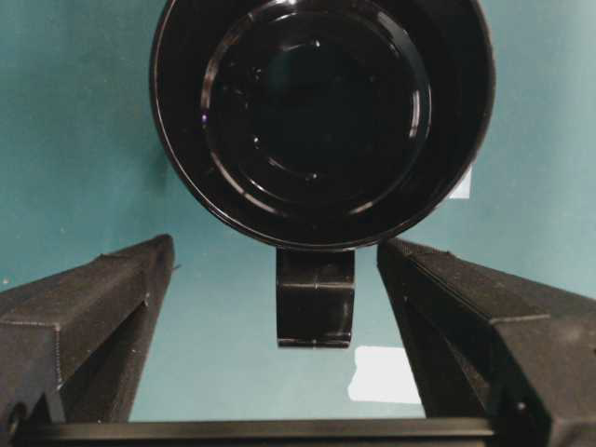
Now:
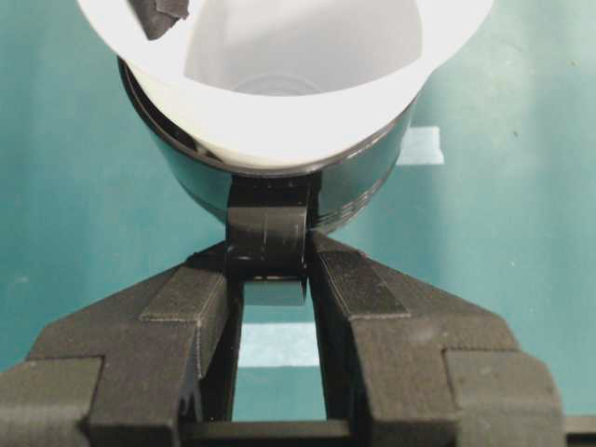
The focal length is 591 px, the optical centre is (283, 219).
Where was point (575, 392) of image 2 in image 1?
out of view
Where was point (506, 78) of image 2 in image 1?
out of view
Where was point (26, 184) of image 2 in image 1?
out of view
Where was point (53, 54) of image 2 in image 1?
out of view
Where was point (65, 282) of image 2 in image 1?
out of view
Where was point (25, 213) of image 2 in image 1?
out of view
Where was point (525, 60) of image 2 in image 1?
out of view
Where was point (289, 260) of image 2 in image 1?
moved
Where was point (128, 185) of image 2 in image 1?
out of view
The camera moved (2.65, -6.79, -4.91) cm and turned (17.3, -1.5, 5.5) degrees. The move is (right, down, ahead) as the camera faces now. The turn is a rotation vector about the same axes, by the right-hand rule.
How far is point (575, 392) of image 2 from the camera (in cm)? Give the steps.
Same point in image 1: out of view, so can't triangulate
Depth by eye: about 23.5 cm
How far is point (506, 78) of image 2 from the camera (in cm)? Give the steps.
Same point in image 1: out of view, so can't triangulate
Depth by eye: about 27.1 cm
